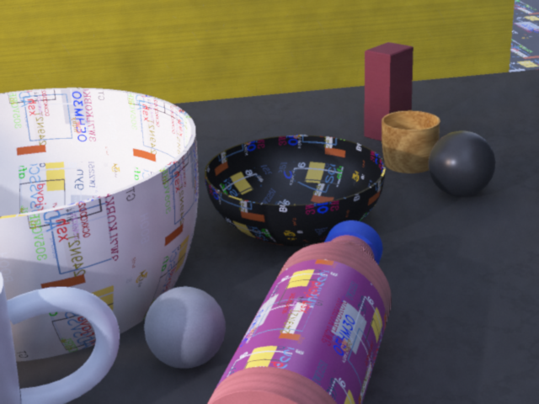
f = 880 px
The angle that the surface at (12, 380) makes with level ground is 87 deg.
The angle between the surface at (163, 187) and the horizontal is 90 deg.
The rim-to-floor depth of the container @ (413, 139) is 28 mm.
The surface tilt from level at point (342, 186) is 47 deg.
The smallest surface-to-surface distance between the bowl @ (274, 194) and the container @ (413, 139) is 55 mm.
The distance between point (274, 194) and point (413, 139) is 107 mm.
